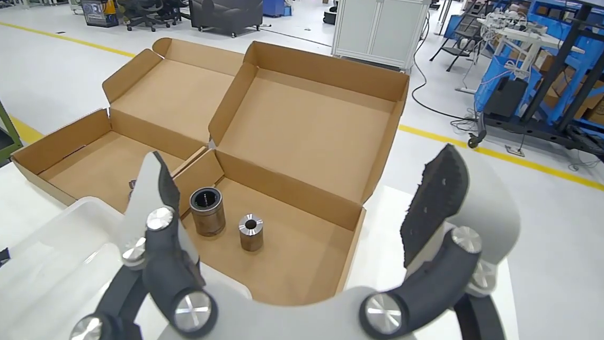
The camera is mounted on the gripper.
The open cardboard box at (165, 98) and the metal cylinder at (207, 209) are 35.3 cm apart.
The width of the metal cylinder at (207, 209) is 4.8 cm.
